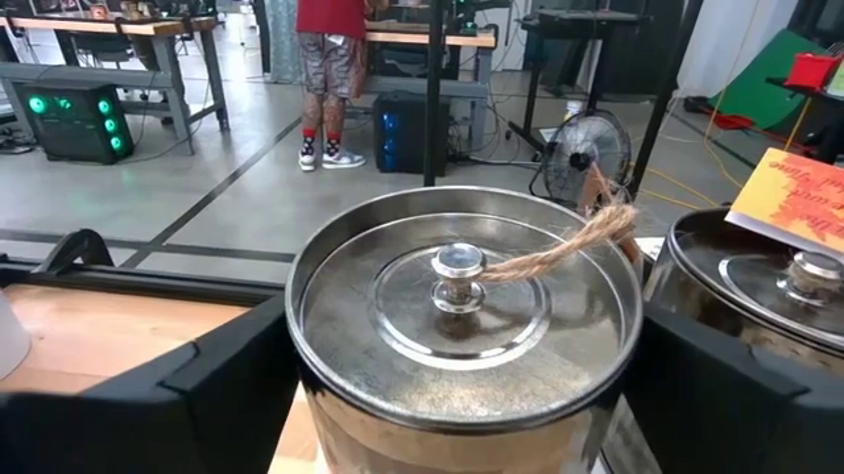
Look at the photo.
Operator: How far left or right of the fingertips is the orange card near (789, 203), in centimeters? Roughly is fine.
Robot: 11 cm to the right
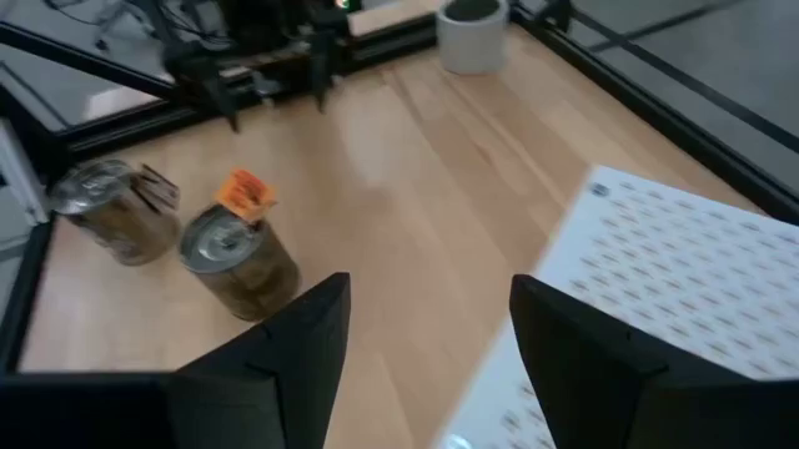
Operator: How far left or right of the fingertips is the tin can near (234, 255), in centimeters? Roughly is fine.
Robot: 14 cm to the left
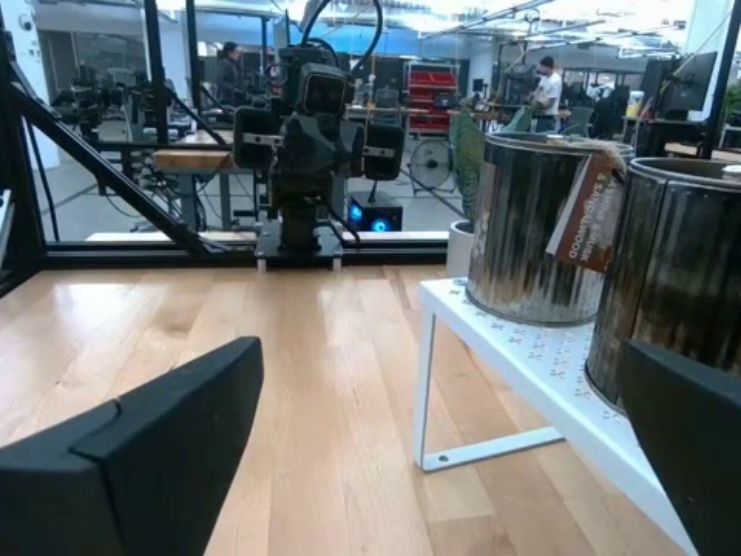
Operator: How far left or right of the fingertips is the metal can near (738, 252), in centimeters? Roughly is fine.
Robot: 9 cm to the right
